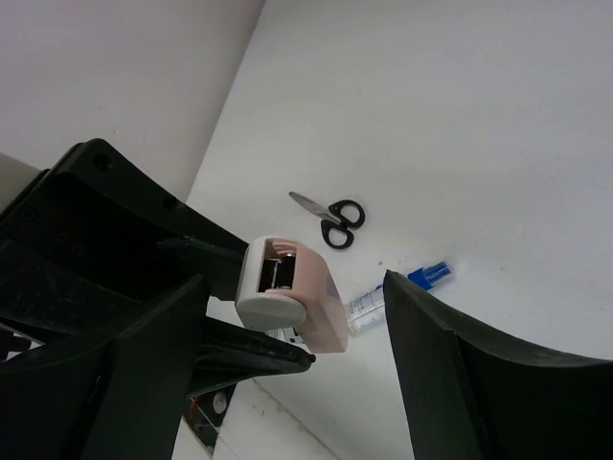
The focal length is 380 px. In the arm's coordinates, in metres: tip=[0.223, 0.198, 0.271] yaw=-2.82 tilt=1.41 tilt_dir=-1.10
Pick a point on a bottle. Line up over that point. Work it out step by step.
Bottle: pixel (365, 310)
Going straight down, the gripper lands at: (295, 281)
Gap right in the image ≈ -0.122 m, after correcting for the viewing angle (in raw pixels, the point is right of the landing spot)
Gap up in the image ≈ 0.057 m, after correcting for the viewing angle (in raw pixels, the point is below the landing spot)
Image right, in the arm's axes = (cos(yaw), sin(yaw)) = (cos(-2.82), sin(-2.82)) = (-0.949, -0.316)
Image up, in the arm's axes = (-sin(yaw), cos(yaw)) = (0.316, -0.949)
Move = gap right × image right + gap up × image up = -0.122 × (-0.949, -0.316) + 0.057 × (0.316, -0.949) = (0.134, -0.016) m
Goal = tip + move = (0.223, 0.198) + (0.134, -0.016) = (0.357, 0.182) m
Length of the move = √(0.134² + (-0.016)²) = 0.135 m
Lined up before moving (within 0.02 m)? 0.135 ≥ 0.02, so no
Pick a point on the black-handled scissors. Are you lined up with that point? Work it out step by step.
Black-handled scissors: pixel (332, 219)
Going straight down, the gripper lands at: (295, 281)
Gap right in the image ≈ -0.169 m, after correcting for the viewing angle (in raw pixels, the point is right of the landing spot)
Gap up in the image ≈ 0.187 m
Image right, in the arm's axes = (cos(yaw), sin(yaw)) = (cos(-2.82), sin(-2.82)) = (-0.949, -0.316)
Image up, in the arm's axes = (-sin(yaw), cos(yaw)) = (0.316, -0.949)
Move = gap right × image right + gap up × image up = -0.169 × (-0.949, -0.316) + 0.187 × (0.316, -0.949) = (0.219, -0.124) m
Goal = tip + move = (0.223, 0.198) + (0.219, -0.124) = (0.442, 0.074) m
Length of the move = √(0.219² + (-0.124)²) = 0.252 m
Lined up (within 0.02 m)? 0.252 ≥ 0.02, so no
